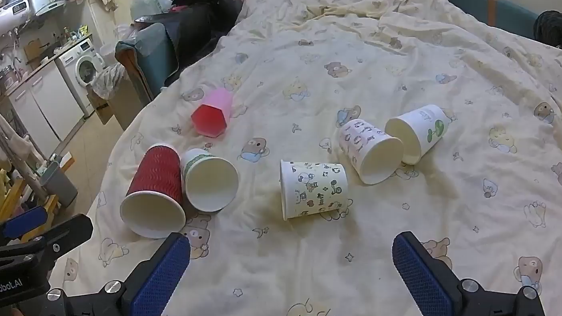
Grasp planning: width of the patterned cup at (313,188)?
72 millimeters
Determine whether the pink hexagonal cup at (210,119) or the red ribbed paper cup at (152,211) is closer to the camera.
the red ribbed paper cup
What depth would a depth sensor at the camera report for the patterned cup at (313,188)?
256 millimeters
